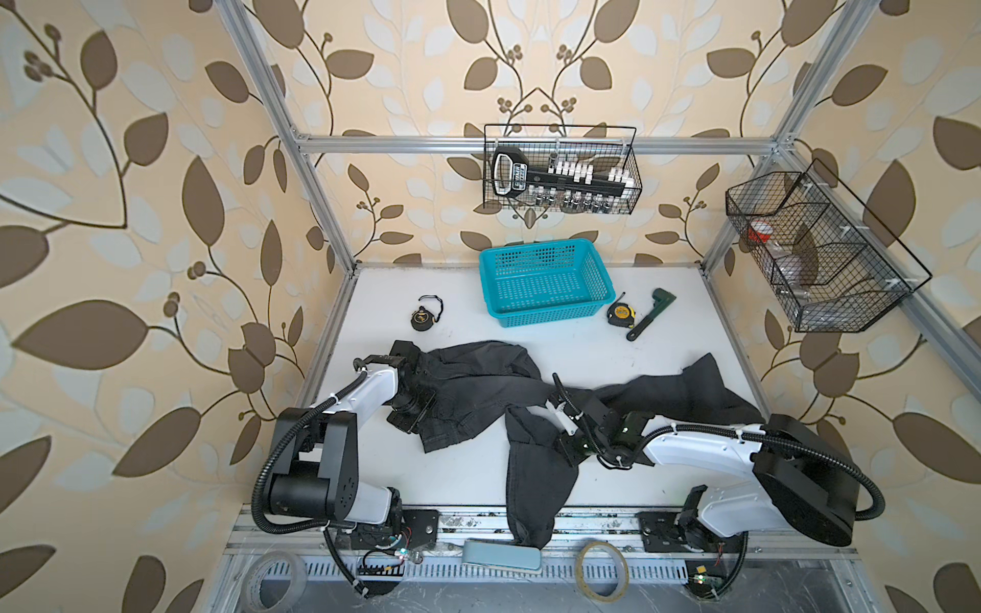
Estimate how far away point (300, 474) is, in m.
0.452
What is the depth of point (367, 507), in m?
0.582
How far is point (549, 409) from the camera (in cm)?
82.2
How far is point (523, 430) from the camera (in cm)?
84.9
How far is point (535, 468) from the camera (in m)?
0.809
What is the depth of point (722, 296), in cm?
121.5
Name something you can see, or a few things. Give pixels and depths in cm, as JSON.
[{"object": "teal plastic basket", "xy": [546, 282], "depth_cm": 119.2}, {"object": "yellow black tape measure", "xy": [621, 314], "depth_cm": 106.9}, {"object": "dark green pipe wrench", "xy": [662, 299], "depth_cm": 112.5}]
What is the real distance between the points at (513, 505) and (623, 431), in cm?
30.3
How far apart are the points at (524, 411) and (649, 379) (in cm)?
34.4
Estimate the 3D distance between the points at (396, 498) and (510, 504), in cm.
23.6
